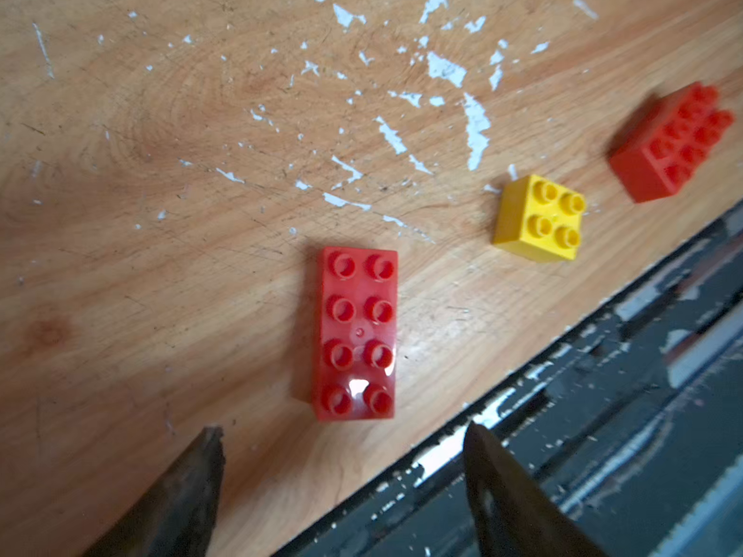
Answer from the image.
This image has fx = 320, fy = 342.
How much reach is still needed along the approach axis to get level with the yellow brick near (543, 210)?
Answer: About 3.2 inches.
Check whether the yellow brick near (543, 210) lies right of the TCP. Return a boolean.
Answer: True
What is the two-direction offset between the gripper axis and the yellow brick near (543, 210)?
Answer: 3.9 inches right, 1.6 inches up.
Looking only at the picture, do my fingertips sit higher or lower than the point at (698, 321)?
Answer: Lower.
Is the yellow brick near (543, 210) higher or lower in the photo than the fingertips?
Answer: Higher.
